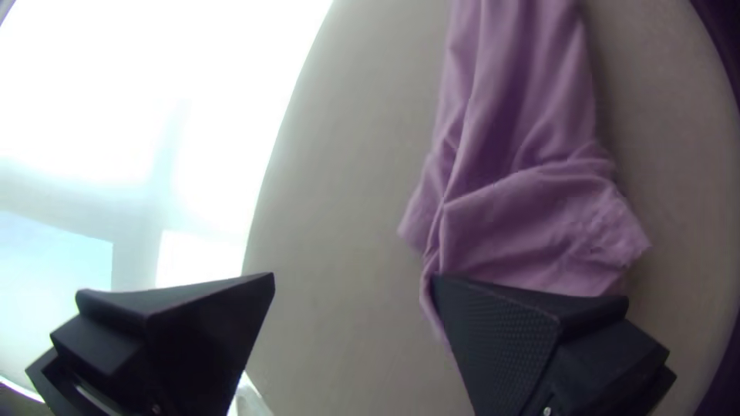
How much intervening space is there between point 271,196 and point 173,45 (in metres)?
0.414

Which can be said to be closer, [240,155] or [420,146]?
[420,146]

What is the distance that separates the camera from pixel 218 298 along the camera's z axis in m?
0.065

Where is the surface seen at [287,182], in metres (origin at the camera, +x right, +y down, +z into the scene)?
(-0.079, -0.037, 0.318)

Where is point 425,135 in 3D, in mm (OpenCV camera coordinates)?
(54, -57, 183)

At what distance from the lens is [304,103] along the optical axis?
0.335 metres

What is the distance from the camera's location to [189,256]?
1.501 feet

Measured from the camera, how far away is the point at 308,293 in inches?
9.56

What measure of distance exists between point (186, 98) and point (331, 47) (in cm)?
31.0

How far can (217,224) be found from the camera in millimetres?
486

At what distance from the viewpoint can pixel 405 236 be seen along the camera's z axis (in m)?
0.175

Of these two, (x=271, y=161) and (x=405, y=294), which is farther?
(x=271, y=161)

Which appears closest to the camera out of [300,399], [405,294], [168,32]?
[405,294]

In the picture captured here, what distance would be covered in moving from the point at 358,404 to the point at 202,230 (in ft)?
1.441

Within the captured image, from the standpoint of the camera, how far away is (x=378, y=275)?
18.8 centimetres

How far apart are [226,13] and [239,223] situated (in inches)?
18.67

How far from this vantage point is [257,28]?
0.462m
